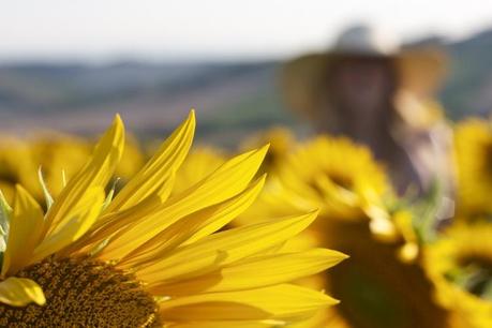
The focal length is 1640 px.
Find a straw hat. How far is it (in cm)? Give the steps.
Pixel: (362, 45)
Opposite edges: (281, 77), (444, 56)
Size in the image = √((444 − 281)² + (77 − 56)²) = 164 px
Actual size ≈ 40.0 cm
Depth = focal length × actual size ÷ size in the image = 1640 × 40.0 ÷ 164 = 400.0 cm
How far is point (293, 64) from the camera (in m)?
4.028
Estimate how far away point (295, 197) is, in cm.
195.6
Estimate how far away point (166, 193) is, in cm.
148.7
